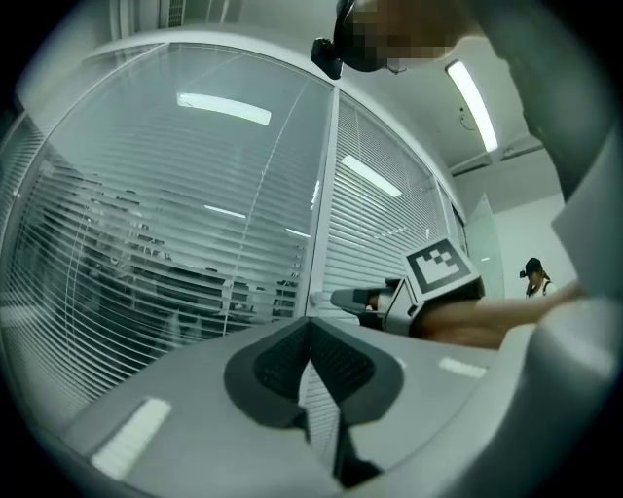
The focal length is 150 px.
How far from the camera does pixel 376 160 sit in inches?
23.22

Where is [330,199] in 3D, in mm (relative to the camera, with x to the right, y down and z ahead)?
(50, -130, 382)

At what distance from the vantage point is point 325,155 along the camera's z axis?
41.9cm

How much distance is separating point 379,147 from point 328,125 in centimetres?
34.0

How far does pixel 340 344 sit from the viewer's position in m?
0.071

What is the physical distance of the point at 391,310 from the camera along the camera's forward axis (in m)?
0.136

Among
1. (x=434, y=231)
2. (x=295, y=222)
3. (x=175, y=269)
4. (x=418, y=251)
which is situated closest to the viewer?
(x=418, y=251)

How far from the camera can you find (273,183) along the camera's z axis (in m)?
0.340

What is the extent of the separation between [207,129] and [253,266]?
1.258ft

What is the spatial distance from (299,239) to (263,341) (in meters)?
0.288

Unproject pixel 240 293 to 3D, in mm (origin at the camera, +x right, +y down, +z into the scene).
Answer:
(-141, 90, 269)

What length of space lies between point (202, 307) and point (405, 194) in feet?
2.922

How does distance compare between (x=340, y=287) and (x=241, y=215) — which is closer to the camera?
(x=241, y=215)

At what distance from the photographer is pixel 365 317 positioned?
17.9cm

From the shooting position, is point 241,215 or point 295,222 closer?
point 241,215

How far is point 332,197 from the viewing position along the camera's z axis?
386mm

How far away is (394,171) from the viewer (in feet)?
2.139

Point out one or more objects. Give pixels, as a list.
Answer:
- person (534, 276)
